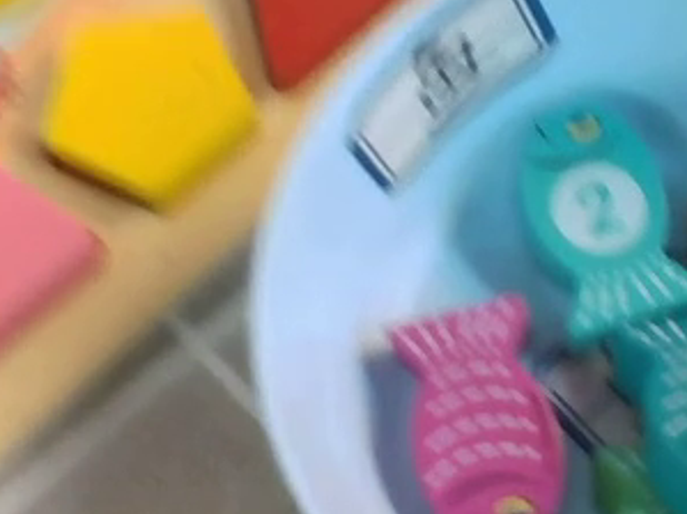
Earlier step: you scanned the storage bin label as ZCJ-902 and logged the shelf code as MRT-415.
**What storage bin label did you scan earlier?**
ZCJ-902

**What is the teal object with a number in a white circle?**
A toy fish

**What's the z-distance of the spot at pixel 283,274 from the camera in mm?**
about 204 millimeters

**From the camera, how far is the spot at pixel 458,388 in mm?**
about 220 millimeters

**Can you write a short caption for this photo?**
Colourful toys in a pale blue container beside wooden-framed shape blocks.

**Tell me the distance from the camera to the magenta fish at 483,427. Measure in mm.**
about 217 millimeters

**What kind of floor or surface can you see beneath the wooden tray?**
It is a grey tiled surface with pale lines between the tiles.

